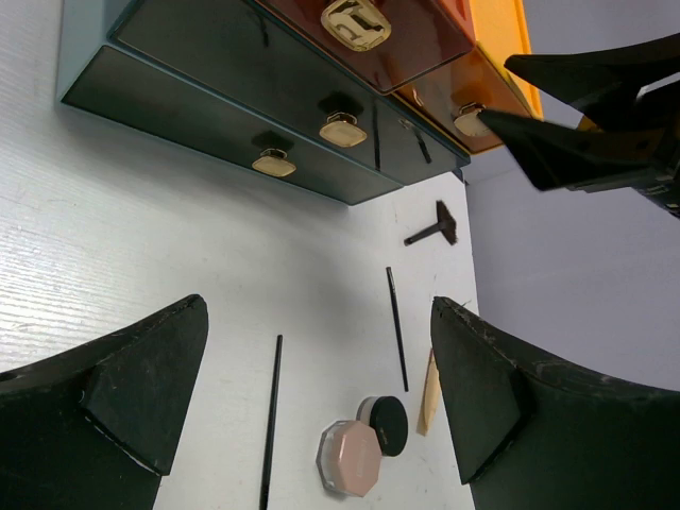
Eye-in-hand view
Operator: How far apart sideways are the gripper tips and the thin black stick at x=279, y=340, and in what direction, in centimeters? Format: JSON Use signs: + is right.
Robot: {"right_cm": -4.4}
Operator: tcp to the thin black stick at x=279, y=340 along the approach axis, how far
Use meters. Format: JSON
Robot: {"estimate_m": 0.105}
